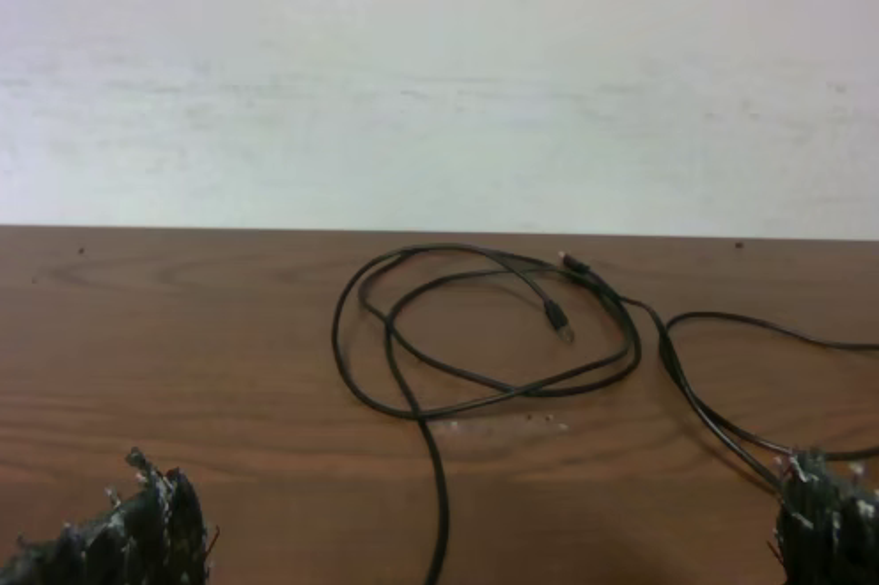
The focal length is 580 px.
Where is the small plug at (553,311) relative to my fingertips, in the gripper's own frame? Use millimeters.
You'd move 58 millimeters to the right, 122 millimeters down and 362 millimeters forward.

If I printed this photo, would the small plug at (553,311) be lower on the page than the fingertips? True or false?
False.

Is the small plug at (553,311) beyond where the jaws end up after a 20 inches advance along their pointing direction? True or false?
False.

